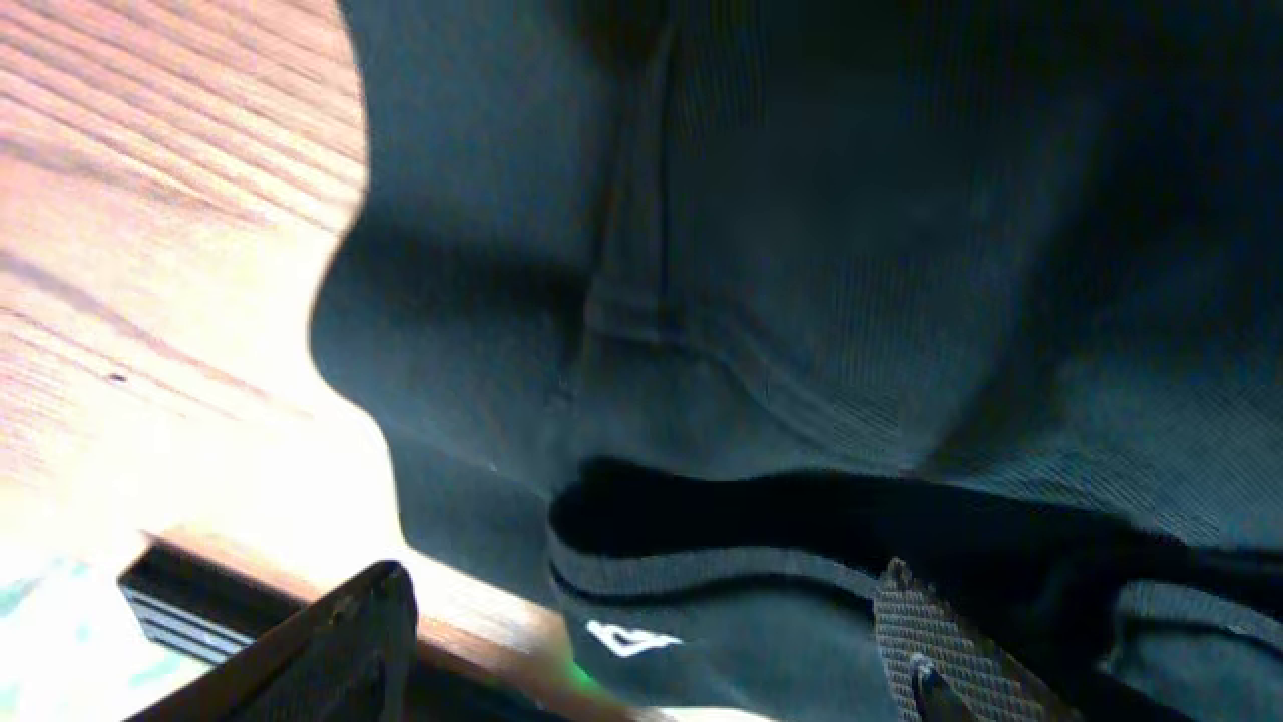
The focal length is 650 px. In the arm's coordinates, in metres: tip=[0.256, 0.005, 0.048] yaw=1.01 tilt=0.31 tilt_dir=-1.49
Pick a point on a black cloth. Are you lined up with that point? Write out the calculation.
Black cloth: pixel (790, 249)
Where the gripper would land: (704, 385)
Error right in the image ~ 0.013 m
Error up in the image ~ 0.032 m
Image right, in the arm's axes = (cos(yaw), sin(yaw)) = (cos(1.01), sin(1.01)) = (0.532, 0.847)
Image up, in the arm's axes = (-sin(yaw), cos(yaw)) = (-0.847, 0.532)
Move = error right * image right + error up * image up = 0.013 * (0.532, 0.847) + 0.032 * (-0.847, 0.532) = (-0.020, 0.028) m
Target = tip + move = (0.256, 0.005) + (-0.020, 0.028) = (0.236, 0.033) m
Length of the move = sqrt((-0.020)**2 + 0.028**2) = 0.034 m
Lined up (within 0.02 m)? 0.034 >= 0.02, so no
